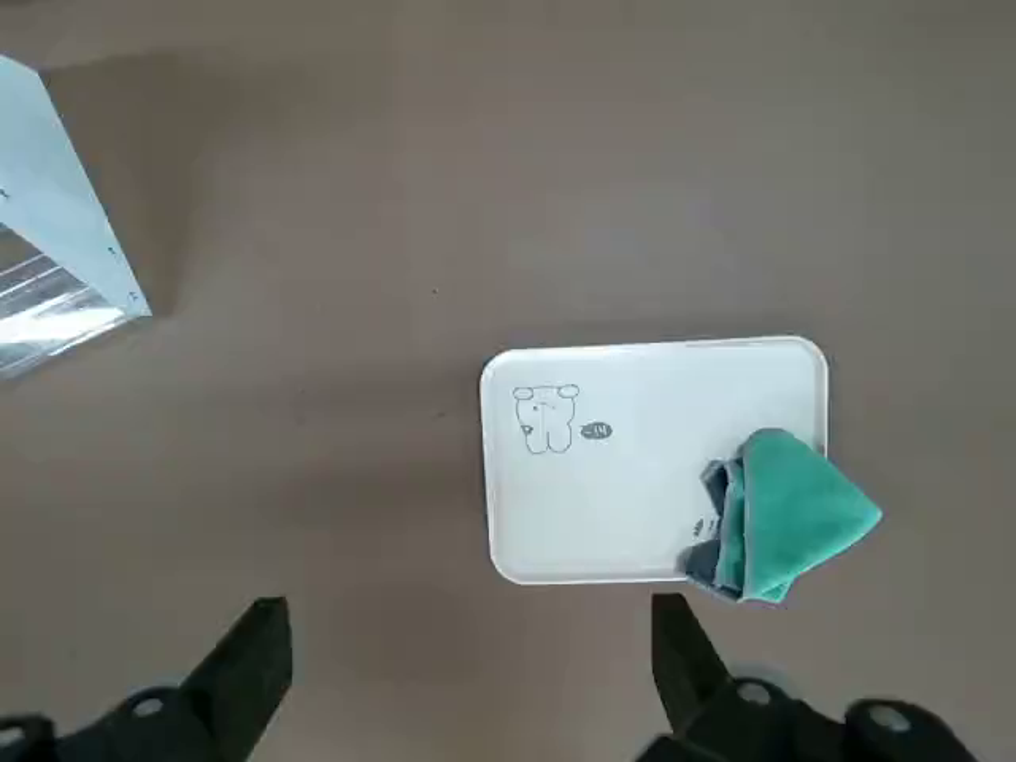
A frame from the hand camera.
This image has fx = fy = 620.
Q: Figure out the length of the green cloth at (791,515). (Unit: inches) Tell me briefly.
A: Estimated 6.4 inches.
